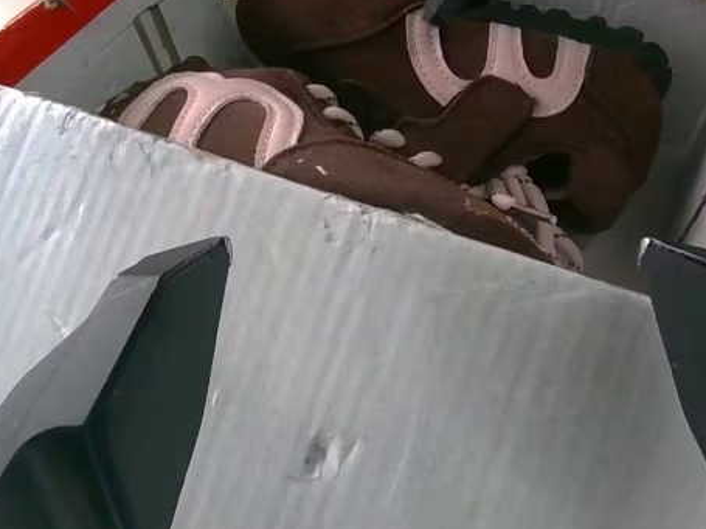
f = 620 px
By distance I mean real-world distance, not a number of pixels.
What's the length of the vector from the spot at [605, 377] to the spot at [548, 199]?
=> 9.5 cm
What's the length of the vector from the spot at [517, 458] to the spot at [494, 61]?
=> 12.9 cm
What's the length of the vector from the spot at [394, 84] to the spot at [292, 337]?
=> 11.1 cm
What distance separates the spot at [394, 84] from the camera?
=> 20.4 cm
Need depth of the spot at [292, 337] from the camera.
=> 12.7 cm
